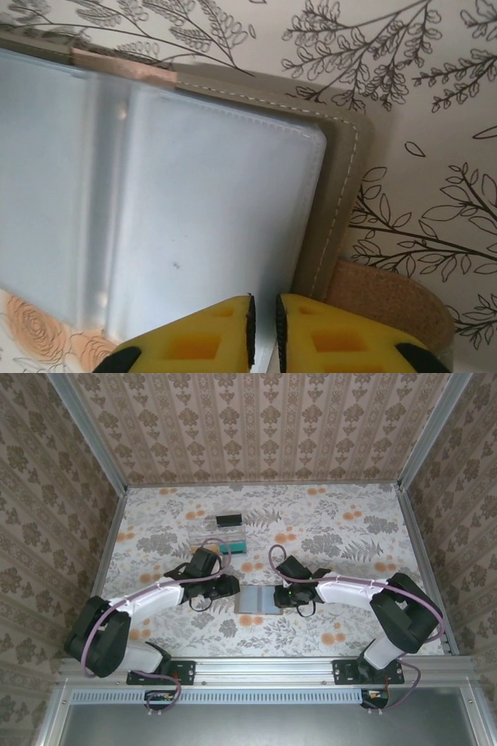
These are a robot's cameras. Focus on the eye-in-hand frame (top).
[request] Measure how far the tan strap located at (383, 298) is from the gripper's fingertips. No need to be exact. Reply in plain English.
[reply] Around 33 mm, I'd say.
